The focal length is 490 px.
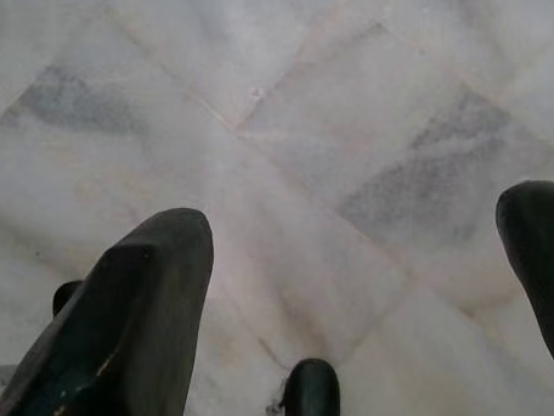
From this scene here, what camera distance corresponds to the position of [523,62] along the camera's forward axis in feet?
2.14

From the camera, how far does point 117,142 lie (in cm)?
71.2

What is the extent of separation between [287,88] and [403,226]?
25.1 cm

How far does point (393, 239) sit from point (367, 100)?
194 mm

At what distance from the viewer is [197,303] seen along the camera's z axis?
87 millimetres

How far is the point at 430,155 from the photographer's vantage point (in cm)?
65.6

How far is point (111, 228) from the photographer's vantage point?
2.317 ft

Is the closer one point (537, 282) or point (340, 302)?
point (537, 282)

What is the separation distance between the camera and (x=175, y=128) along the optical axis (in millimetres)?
702

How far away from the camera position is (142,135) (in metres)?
0.71

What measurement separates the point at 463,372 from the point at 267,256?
0.985 ft

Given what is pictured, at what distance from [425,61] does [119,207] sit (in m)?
0.48

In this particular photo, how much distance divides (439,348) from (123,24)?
0.64 m

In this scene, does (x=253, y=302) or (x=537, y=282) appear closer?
(x=537, y=282)

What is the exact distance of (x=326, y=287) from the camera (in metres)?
0.66

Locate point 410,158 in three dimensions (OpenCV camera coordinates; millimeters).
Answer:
(181, -67, 658)

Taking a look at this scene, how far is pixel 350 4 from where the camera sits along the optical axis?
68.2cm

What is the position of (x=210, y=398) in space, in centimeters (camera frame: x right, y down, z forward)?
(-9.0, 25.8, 67.3)

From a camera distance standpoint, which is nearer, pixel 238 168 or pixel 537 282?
pixel 537 282

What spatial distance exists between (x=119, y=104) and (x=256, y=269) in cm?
31.2

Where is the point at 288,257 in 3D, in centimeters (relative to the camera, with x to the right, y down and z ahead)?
(1.6, 6.7, 67.1)
